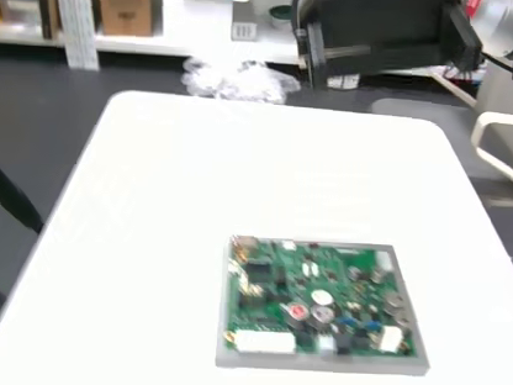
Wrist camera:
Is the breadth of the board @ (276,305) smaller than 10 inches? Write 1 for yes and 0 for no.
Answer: 1
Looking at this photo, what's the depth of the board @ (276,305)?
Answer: Somewhere near 18.6 inches.
